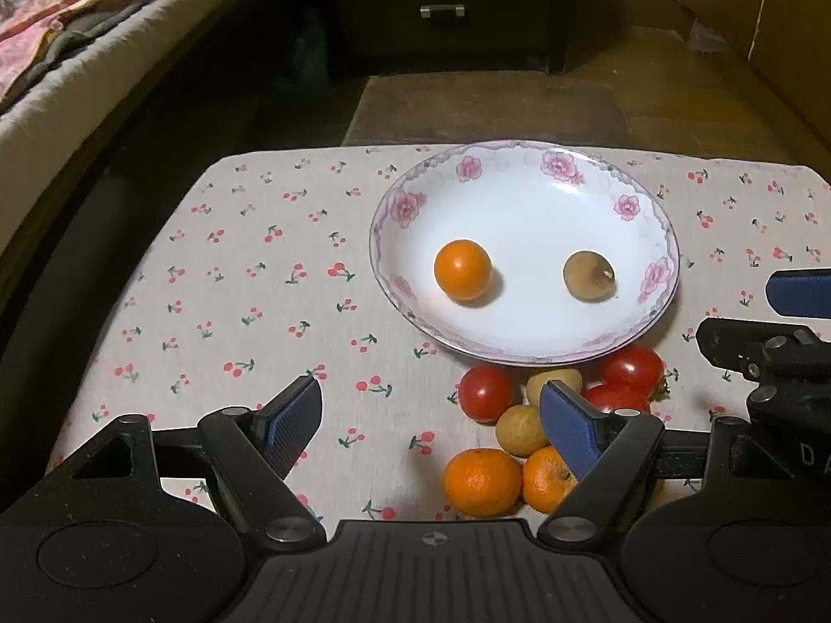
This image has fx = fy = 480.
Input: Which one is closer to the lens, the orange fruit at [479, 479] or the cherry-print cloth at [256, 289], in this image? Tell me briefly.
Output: The orange fruit is the nearer one.
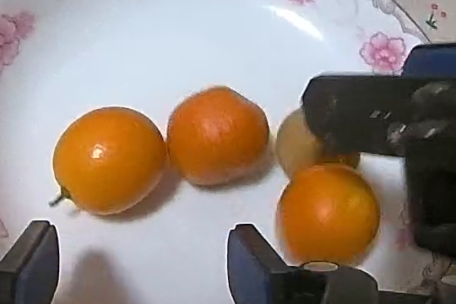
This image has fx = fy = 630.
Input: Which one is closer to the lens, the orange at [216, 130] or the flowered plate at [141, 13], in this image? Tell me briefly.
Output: The orange is the nearer one.
